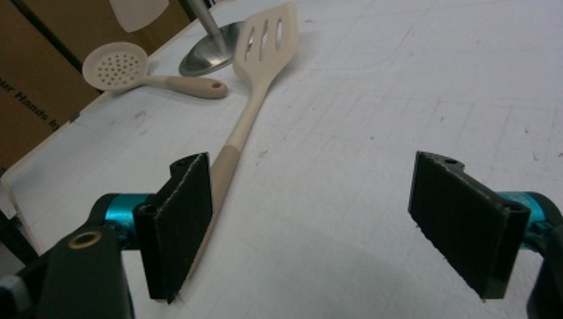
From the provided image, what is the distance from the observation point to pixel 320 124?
0.740 ft

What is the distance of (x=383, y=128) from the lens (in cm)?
19.7

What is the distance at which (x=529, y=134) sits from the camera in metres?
0.15

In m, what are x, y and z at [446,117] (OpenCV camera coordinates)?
(0.105, -0.026, 0.182)

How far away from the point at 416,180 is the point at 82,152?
0.41m

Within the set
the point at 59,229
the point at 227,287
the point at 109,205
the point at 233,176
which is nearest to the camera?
the point at 109,205

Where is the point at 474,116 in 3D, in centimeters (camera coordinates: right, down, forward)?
(11.8, -2.6, 17.5)

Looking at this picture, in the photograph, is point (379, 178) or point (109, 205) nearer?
point (109, 205)

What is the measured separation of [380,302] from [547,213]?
0.08 m

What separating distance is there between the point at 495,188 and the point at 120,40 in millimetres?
2059

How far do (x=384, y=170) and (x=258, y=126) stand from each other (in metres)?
0.12

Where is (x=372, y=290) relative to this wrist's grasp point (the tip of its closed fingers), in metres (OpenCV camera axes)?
(0.033, 0.054, 0.020)

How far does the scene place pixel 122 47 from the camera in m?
0.49

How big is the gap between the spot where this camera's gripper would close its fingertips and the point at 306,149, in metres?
0.10

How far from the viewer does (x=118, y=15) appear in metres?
0.40

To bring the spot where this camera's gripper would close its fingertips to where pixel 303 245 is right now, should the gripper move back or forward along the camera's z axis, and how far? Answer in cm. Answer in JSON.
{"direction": "forward", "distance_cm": 4.9}

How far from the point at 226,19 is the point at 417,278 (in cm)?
53.2

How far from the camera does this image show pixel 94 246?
61 mm

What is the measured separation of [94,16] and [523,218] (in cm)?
207.8

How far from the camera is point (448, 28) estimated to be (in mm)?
244

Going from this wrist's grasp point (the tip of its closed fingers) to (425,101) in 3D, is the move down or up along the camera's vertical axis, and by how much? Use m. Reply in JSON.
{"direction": "up", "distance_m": 0.046}

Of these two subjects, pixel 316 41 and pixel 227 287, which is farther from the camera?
pixel 316 41

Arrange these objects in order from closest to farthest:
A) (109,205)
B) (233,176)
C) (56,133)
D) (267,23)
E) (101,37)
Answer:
1. (109,205)
2. (233,176)
3. (267,23)
4. (56,133)
5. (101,37)

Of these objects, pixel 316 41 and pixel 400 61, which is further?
pixel 316 41

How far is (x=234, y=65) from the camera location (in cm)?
31.7

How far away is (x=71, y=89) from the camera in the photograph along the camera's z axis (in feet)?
5.36

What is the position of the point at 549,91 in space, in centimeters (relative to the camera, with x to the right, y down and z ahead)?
(15.5, -3.9, 16.6)
